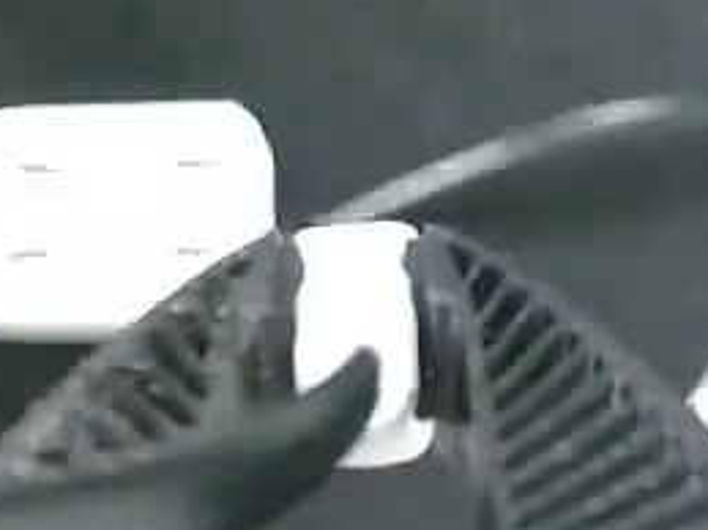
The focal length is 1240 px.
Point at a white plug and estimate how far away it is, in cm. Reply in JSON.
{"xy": [356, 340], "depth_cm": 12.2}
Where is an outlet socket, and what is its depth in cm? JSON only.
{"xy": [83, 217], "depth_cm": 16.9}
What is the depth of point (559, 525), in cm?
9.0
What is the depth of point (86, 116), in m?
0.174
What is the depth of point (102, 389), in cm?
10.2
